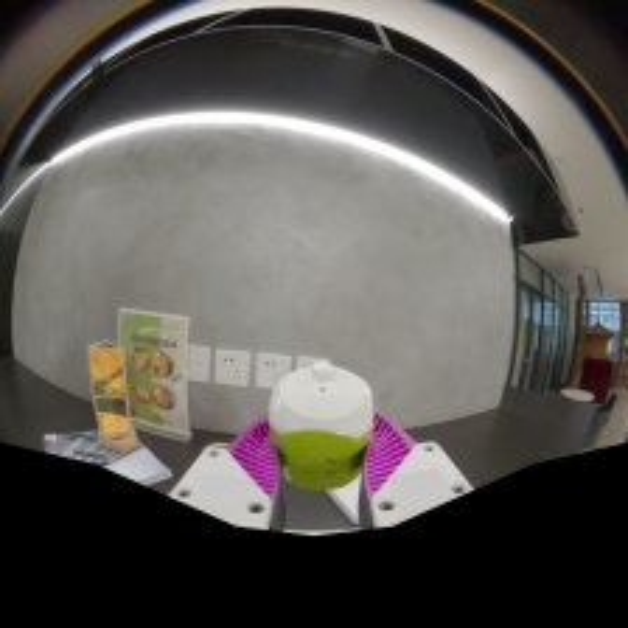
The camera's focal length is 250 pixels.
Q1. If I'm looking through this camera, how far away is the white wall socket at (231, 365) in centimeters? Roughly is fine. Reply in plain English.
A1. The white wall socket at (231, 365) lies at roughly 57 centimeters from the camera.

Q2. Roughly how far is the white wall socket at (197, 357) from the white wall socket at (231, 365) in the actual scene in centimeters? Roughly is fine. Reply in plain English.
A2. Between the white wall socket at (197, 357) and the white wall socket at (231, 365), the distance is 9 centimeters.

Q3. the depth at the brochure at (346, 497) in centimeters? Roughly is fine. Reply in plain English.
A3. From the viewpoint of this photo, the brochure at (346, 497) is 34 centimeters away.

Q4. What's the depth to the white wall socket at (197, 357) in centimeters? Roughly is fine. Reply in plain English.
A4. The distance from the camera to the white wall socket at (197, 357) is 55 centimeters.

